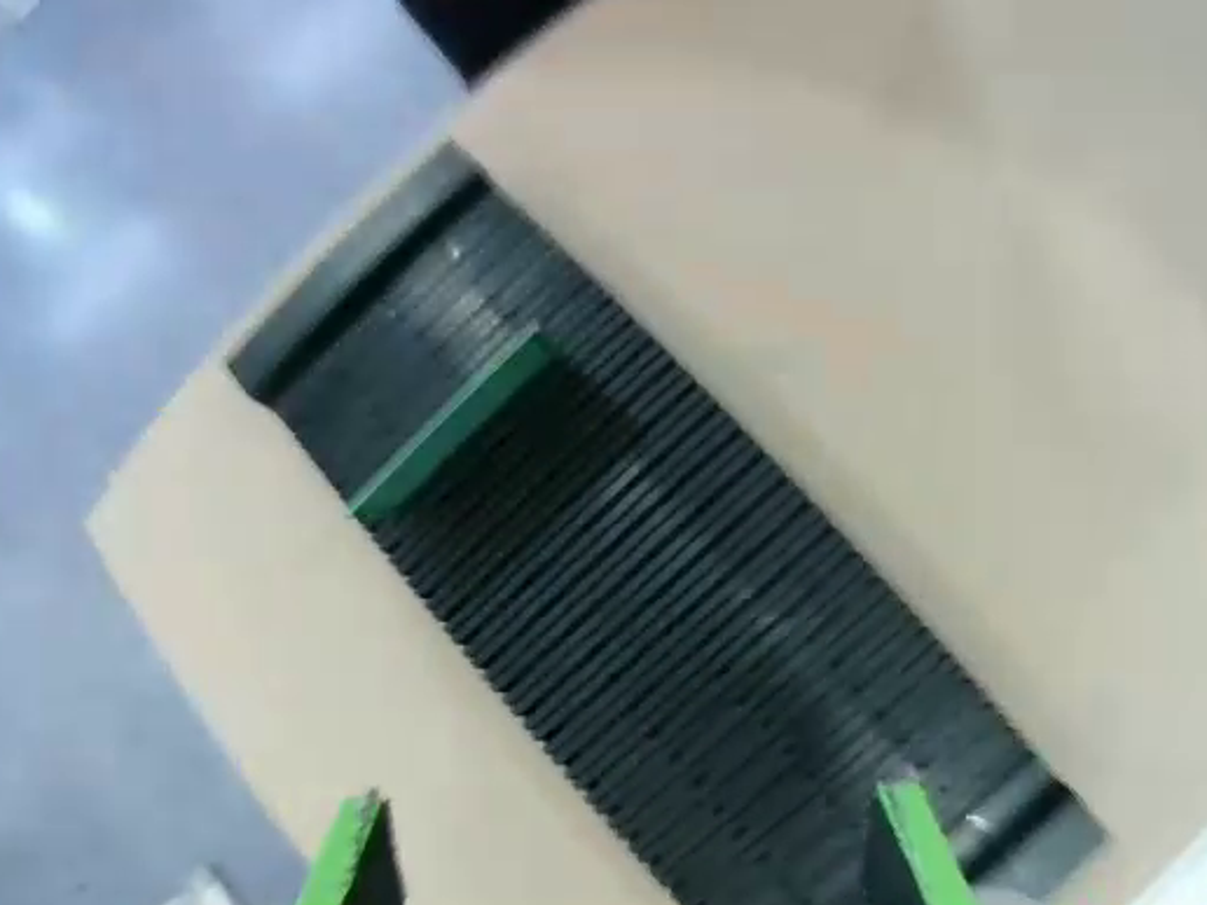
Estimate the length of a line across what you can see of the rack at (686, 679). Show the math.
True size: about 17.2 cm
Edges: (515, 712), (789, 482)
Size in pixels = sqrt((789 - 515)^2 + (712 - 482)^2) = 358 px
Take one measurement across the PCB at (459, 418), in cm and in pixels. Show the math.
True size: about 12.3 cm
Edges: (358, 517), (544, 336)
Size in pixels = sqrt((544 - 358)^2 + (517 - 336)^2) = 260 px
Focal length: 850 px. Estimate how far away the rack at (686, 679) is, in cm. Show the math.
Depth = focal length * true size / size in pixels = 850 * 17.2 / 358 = 40.8 cm
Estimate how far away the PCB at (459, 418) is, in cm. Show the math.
Depth = focal length * true size / size in pixels = 850 * 12.3 / 260 = 40.2 cm
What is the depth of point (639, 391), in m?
0.410
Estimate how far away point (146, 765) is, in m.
1.341
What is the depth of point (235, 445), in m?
0.470
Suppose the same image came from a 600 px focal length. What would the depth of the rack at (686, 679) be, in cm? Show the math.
Depth = focal length * true size / size in pixels = 600 * 17.2 / 358 = 28.8 cm
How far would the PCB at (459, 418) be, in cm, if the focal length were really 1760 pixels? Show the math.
Depth = focal length * true size / size in pixels = 1760 * 12.3 / 260 = 83.3 cm
